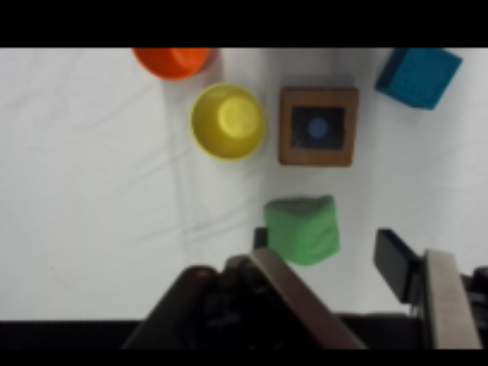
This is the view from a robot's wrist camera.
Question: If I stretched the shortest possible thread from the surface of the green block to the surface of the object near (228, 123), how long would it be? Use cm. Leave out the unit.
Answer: 8.2

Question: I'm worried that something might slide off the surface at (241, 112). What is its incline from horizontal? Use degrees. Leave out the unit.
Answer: 1

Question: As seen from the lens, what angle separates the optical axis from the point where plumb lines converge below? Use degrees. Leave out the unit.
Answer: 17

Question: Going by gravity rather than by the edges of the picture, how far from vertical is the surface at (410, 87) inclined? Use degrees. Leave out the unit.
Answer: 89

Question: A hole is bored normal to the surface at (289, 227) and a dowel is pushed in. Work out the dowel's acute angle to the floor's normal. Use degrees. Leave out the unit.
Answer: 32

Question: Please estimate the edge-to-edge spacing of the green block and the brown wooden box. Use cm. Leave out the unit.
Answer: 5.8

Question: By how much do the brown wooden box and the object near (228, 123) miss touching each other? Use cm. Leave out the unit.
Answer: 2.0

